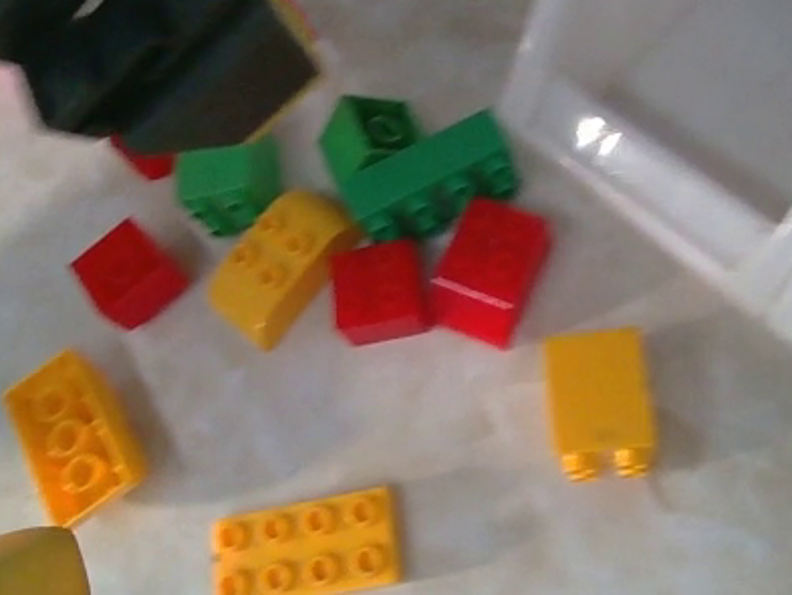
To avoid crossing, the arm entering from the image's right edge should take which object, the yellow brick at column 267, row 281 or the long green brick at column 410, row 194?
the long green brick
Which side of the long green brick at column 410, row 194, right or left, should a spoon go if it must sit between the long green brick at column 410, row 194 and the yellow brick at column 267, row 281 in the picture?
left
